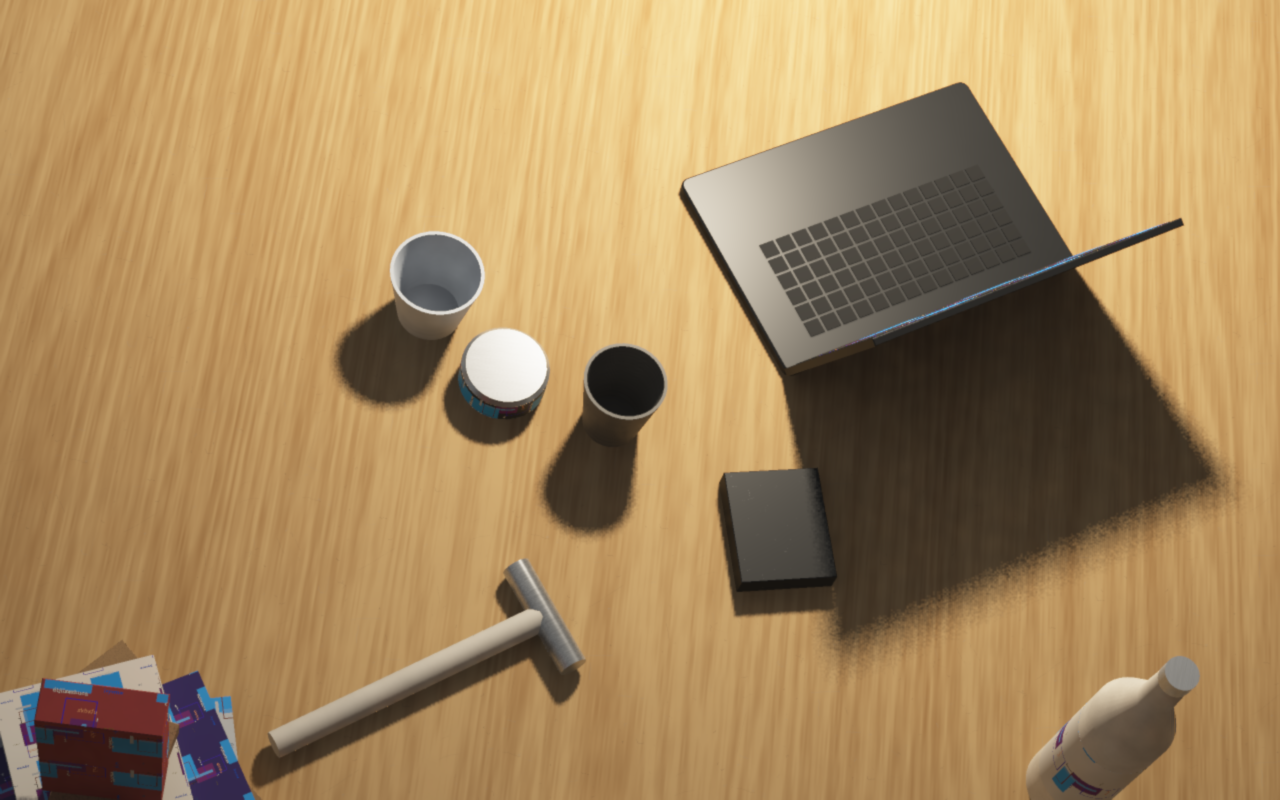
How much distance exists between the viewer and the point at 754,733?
7.591ft

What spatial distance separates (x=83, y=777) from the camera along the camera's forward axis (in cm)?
201.5

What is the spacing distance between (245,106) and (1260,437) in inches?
42.15

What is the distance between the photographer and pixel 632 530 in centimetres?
238.2

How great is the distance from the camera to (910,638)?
7.818 feet

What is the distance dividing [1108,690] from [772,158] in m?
0.695

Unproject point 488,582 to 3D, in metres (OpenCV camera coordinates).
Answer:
(-0.140, 0.169, 2.334)

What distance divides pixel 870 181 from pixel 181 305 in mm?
710

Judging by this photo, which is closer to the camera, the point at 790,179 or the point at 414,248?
the point at 414,248

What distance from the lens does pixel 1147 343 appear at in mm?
2574

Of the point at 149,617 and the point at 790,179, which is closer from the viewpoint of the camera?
the point at 149,617

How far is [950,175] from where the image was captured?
2.608 metres

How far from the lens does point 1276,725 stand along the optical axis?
240.9 centimetres

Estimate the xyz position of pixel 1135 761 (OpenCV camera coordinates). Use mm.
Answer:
(425, 310, 2165)

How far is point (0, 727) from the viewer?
82.39 inches

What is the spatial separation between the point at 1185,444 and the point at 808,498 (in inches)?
16.11

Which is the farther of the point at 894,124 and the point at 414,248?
the point at 894,124
